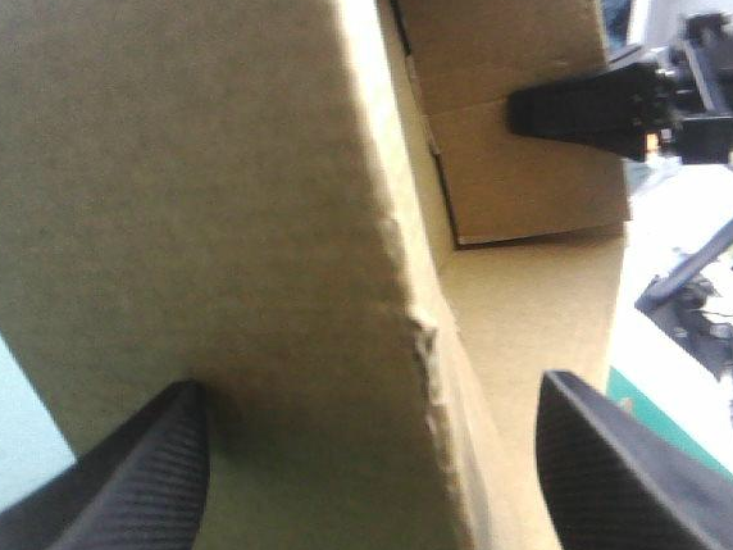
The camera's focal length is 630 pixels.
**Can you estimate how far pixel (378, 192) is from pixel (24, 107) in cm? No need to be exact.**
6

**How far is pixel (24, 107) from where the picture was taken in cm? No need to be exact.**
10

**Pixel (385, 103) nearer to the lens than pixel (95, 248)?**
Yes

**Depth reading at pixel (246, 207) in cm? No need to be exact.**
10

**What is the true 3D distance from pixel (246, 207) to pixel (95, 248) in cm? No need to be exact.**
3

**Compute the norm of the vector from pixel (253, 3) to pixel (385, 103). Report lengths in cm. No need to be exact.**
2

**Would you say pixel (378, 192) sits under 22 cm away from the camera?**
Yes

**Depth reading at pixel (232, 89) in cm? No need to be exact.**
9

